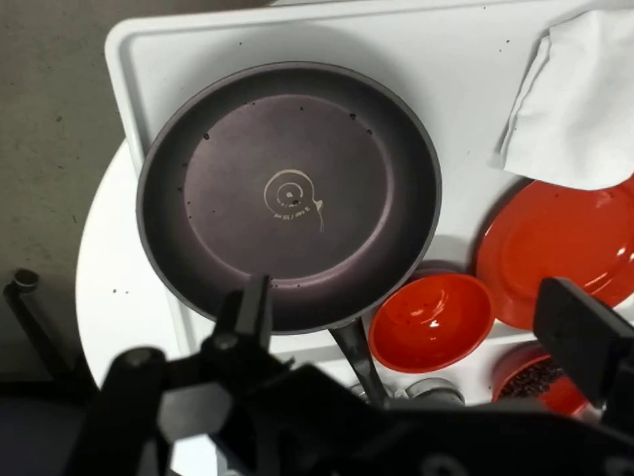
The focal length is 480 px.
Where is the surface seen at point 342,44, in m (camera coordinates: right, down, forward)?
(0.025, -0.192, 0.481)

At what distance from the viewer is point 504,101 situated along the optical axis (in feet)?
1.75

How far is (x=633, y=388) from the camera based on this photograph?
0.334 feet

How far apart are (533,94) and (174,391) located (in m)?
0.54

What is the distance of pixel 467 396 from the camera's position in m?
0.74

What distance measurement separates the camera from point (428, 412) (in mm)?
85

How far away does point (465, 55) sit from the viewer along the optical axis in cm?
50.3

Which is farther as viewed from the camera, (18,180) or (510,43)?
(18,180)

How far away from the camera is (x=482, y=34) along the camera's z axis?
495mm

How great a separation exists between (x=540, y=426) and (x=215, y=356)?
0.07 metres

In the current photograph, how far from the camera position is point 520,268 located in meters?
0.64

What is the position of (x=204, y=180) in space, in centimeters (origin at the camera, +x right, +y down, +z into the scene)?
(-12.3, -6.3, 52.5)

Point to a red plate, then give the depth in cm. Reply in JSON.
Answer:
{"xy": [581, 244], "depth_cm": 64.2}

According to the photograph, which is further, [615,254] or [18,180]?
[18,180]

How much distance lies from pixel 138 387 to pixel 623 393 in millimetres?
100

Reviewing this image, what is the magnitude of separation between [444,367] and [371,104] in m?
0.36

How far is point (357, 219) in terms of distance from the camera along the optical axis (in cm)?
57.2

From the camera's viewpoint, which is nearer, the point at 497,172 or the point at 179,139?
the point at 179,139
